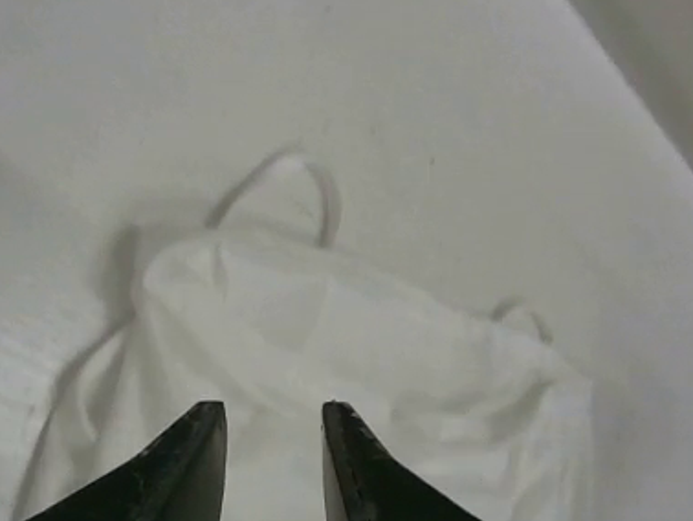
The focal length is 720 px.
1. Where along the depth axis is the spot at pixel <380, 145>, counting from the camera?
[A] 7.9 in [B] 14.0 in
[B] 14.0 in
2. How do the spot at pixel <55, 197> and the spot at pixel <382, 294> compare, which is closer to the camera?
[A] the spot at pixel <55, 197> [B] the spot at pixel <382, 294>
[A] the spot at pixel <55, 197>
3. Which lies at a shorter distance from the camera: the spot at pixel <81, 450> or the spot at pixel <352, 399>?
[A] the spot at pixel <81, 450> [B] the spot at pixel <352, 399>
[A] the spot at pixel <81, 450>
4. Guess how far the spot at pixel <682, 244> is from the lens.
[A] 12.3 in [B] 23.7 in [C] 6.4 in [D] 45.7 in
[B] 23.7 in
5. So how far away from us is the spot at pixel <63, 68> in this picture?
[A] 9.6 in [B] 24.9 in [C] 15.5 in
[A] 9.6 in
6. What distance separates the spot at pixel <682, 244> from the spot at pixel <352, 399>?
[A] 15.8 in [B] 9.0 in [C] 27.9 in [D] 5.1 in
[A] 15.8 in
